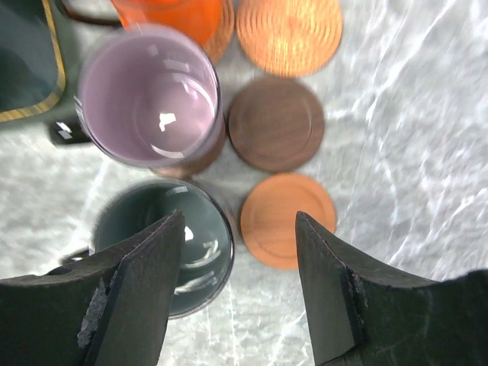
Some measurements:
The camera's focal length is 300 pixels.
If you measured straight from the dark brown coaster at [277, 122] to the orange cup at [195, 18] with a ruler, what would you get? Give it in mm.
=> 109 mm or so.
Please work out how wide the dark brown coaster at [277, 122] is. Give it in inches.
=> 3 in, roughly.
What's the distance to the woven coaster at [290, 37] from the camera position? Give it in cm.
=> Looks like 28 cm.
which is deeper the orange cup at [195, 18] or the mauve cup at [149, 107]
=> It would be the mauve cup.
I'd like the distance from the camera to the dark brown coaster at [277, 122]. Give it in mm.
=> Depth: 277 mm.
